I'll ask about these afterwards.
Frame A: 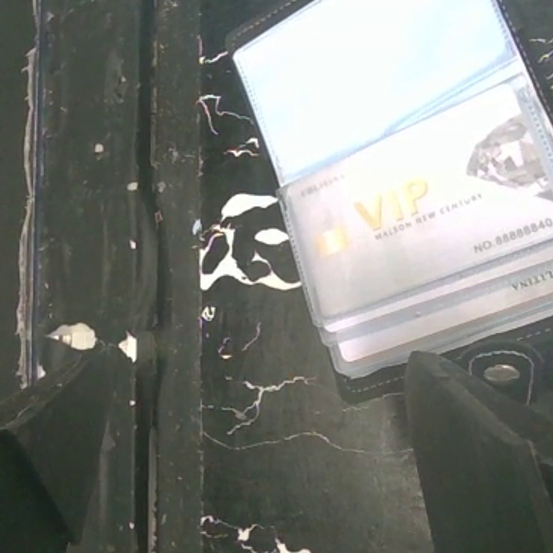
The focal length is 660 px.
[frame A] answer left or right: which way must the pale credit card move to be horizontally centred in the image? left
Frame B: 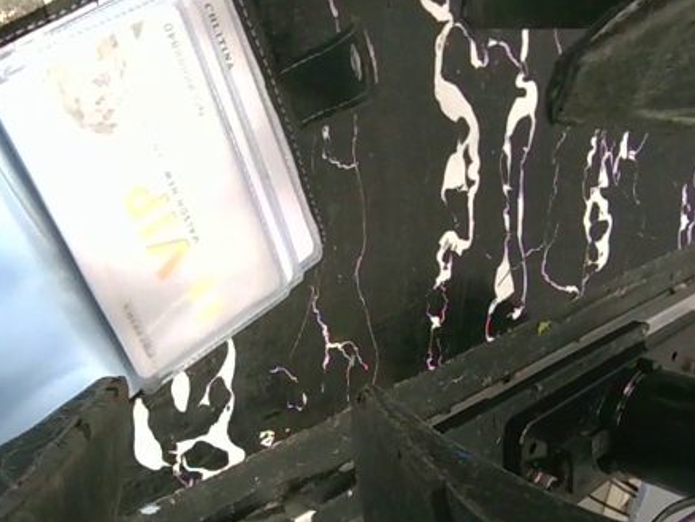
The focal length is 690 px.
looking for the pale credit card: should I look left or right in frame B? left
